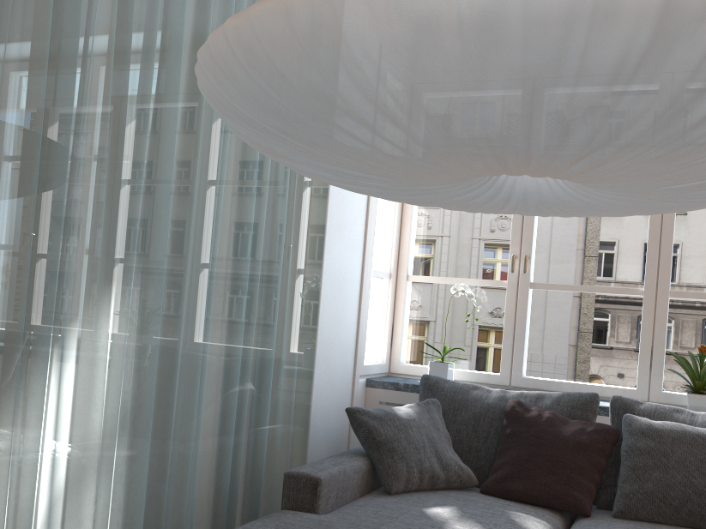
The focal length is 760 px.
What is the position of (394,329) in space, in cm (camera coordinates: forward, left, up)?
(427, -23, -37)

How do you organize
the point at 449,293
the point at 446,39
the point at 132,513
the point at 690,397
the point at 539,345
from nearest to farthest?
1. the point at 446,39
2. the point at 132,513
3. the point at 690,397
4. the point at 539,345
5. the point at 449,293

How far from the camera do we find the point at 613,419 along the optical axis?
3.21 metres

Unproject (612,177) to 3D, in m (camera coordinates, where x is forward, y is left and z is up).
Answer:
(1.43, -0.49, 0.16)

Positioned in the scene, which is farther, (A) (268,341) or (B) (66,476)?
(A) (268,341)

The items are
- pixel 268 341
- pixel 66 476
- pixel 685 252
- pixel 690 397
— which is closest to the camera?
pixel 66 476

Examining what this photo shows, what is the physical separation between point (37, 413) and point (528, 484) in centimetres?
192

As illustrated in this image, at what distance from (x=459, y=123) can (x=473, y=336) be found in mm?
61728

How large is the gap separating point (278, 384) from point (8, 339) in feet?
4.57

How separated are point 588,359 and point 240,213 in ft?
189

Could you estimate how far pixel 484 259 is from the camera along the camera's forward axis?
62.3m

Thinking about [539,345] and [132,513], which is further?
[539,345]

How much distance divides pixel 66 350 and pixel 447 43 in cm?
141

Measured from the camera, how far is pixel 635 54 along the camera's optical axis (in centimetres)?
105

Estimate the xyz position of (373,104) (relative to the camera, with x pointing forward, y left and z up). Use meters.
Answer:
(1.27, -0.03, 0.27)

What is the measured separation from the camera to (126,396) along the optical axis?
7.41 feet

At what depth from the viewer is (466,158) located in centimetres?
140

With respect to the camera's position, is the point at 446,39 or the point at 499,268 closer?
the point at 446,39

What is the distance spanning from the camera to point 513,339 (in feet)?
13.2

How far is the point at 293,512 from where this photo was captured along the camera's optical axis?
2.63 m

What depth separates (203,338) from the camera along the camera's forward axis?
2.61m

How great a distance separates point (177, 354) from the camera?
247 centimetres

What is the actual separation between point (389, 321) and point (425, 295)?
60.4 m
